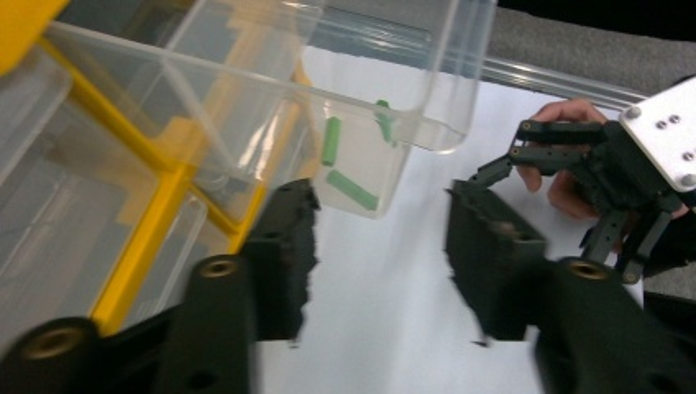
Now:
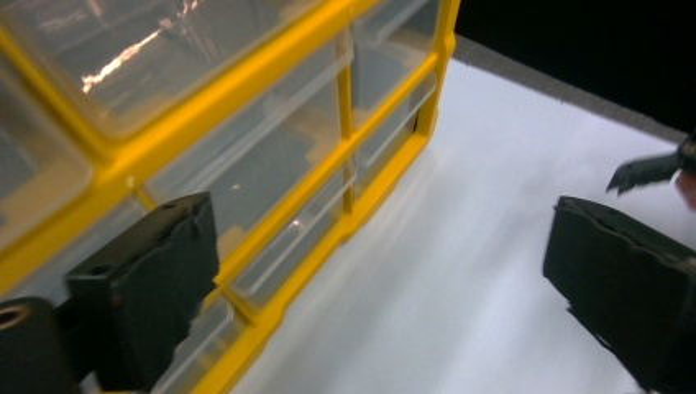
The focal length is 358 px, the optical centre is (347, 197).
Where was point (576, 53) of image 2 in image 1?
out of view
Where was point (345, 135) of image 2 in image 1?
[233, 233]
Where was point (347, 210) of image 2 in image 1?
hidden
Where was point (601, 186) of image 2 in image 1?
[478, 151]
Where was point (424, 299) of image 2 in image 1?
[356, 312]
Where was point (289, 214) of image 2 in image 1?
hidden
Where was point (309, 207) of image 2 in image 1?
hidden
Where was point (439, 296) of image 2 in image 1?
[367, 305]
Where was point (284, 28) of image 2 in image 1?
[127, 245]
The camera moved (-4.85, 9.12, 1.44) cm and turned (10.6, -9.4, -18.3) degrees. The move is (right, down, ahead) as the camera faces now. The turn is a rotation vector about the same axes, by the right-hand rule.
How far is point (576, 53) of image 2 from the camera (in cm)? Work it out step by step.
Same point in image 1: out of view, so can't triangulate
Depth by eye ≈ 113.1 cm
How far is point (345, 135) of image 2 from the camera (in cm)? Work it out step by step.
Same point in image 1: (233, 233)
Lens distortion: small
Without the rotation = (233, 233) rotated by (-10.6, 9.4, 18.3) degrees = (276, 270)
Parallax in y = 270 - 135 = 135 px
Pixels from centre = 270 - 197 = 73 px
Depth = (focal length * move down - pixels from centre * move ahead) / parallax = (358 * 9.12 - 73 * 1.44) / 135 = (3264.96 - 105.12) / 135 = 3159.84 / 135 = 23.4 cm
